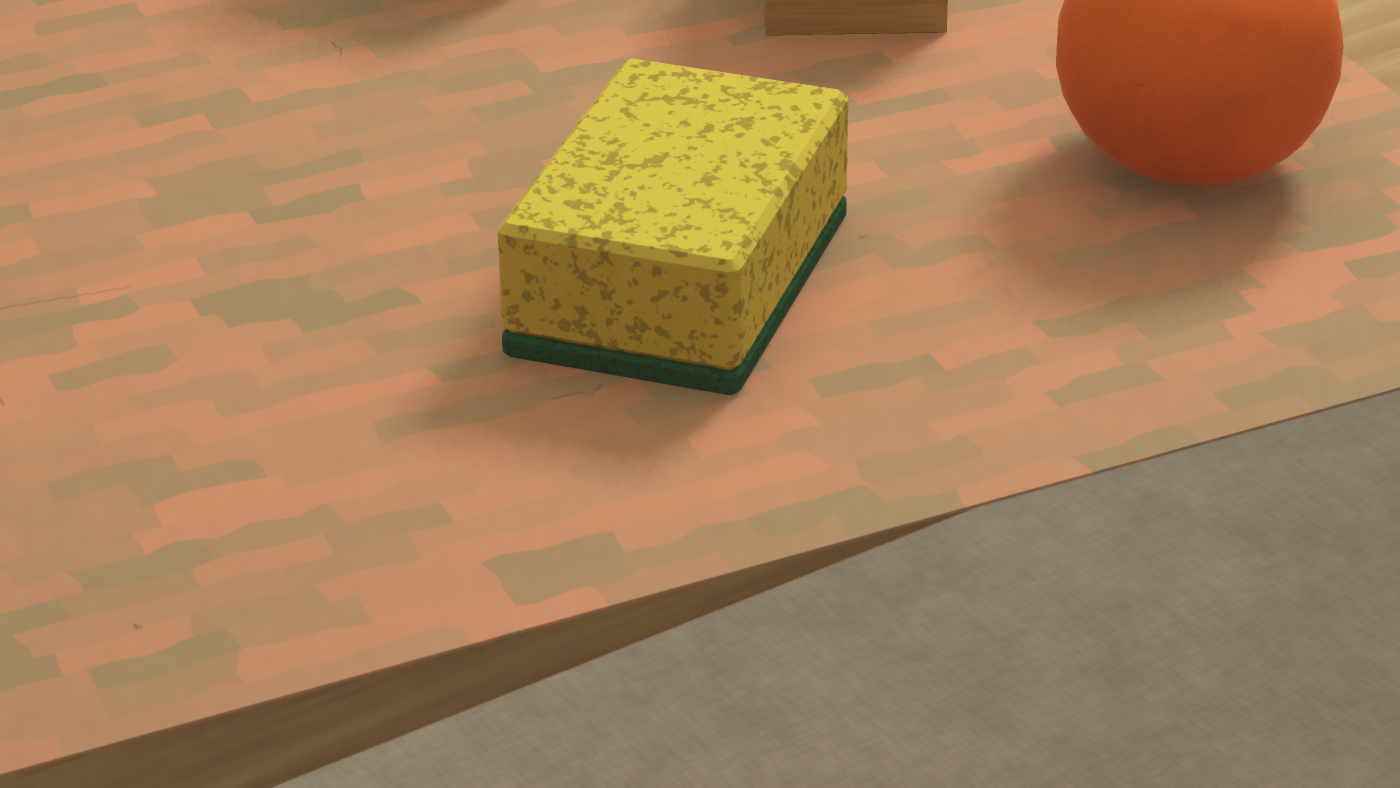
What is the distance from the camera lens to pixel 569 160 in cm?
84.6

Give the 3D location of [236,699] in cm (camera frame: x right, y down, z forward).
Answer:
(-9.2, 6.0, 73.2)

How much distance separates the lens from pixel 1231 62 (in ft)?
2.83

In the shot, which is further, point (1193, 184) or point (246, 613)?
point (1193, 184)

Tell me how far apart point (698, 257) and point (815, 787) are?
124.6 centimetres

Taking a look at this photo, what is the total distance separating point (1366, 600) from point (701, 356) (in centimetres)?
141.5

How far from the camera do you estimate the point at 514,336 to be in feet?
2.74

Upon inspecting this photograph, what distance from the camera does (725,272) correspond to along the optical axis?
0.81m

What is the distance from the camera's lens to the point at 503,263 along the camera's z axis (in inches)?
32.50

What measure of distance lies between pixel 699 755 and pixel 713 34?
1.12 m

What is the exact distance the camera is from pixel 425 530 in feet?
2.56

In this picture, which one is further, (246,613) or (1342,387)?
(1342,387)

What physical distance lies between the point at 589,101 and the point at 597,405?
0.472 ft

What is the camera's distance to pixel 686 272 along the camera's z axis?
0.81 m

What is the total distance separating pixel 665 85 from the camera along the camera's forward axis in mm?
877

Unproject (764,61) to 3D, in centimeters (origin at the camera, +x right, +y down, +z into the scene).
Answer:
(1.7, -8.6, 96.2)

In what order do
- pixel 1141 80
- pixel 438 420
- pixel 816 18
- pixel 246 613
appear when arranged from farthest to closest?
pixel 816 18 > pixel 1141 80 > pixel 438 420 > pixel 246 613
